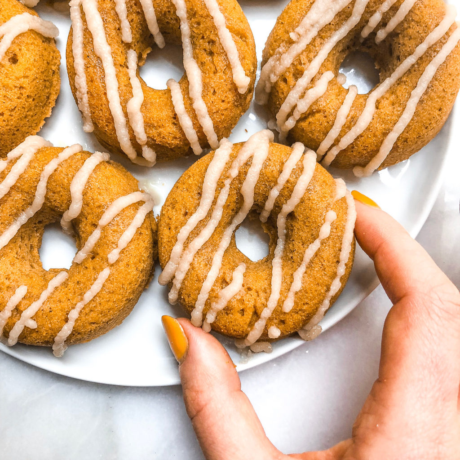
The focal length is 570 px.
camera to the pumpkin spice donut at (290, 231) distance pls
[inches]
Approximately 8.4 inches.
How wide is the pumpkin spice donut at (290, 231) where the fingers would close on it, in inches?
It measures about 3.1 inches.
